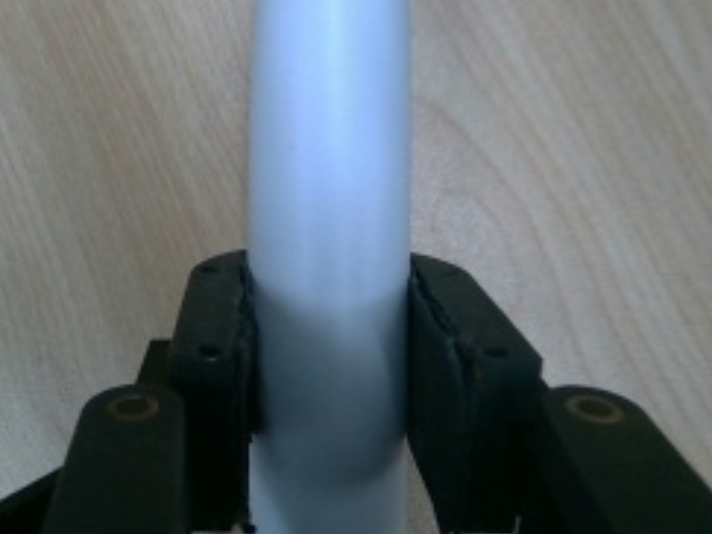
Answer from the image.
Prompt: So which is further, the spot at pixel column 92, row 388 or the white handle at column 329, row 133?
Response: spot at pixel column 92, row 388

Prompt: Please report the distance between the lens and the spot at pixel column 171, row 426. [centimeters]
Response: 6.7

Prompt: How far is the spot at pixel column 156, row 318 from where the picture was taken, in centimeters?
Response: 11.9

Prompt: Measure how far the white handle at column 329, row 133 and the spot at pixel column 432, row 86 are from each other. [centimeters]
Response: 4.1

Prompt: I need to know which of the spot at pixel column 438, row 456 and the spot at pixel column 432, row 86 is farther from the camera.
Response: spot at pixel column 432, row 86

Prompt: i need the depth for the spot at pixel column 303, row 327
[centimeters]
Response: 8.9

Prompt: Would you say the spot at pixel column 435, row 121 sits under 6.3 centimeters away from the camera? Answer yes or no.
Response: no

